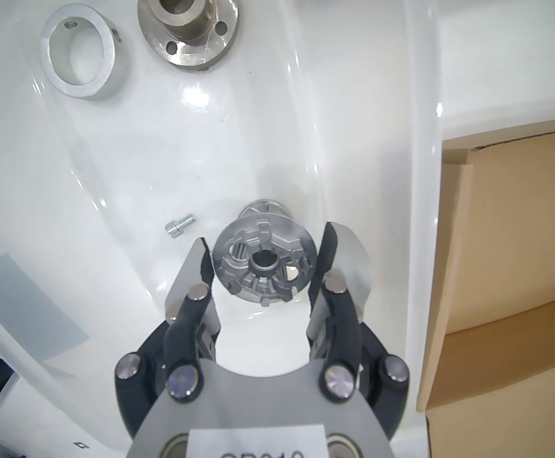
Prompt: Would it be a mistake to say the round grey cast-metal hub at (265, 255) is farther from the camera than the small silver bolt at (174, 228)?
Response: yes

Prompt: Dragging a cursor across the photo from the right edge to the left edge, which would it pass first, the small silver bolt at (174, 228) or the round grey cast-metal hub at (265, 255)?
Response: the round grey cast-metal hub

Prompt: For an observer way out past the round grey cast-metal hub at (265, 255) and the small silver bolt at (174, 228), facing the camera, which would be the background object, the small silver bolt at (174, 228) or the round grey cast-metal hub at (265, 255)?
Response: the round grey cast-metal hub

Prompt: Were the round grey cast-metal hub at (265, 255) swapped with the small silver bolt at (174, 228), would the round grey cast-metal hub at (265, 255) move toward the left side of the frame?
Response: yes

